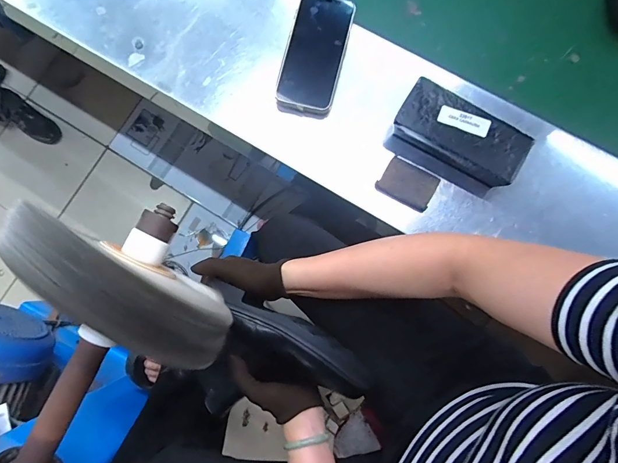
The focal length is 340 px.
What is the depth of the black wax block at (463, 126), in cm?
43.8
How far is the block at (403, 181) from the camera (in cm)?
44.9
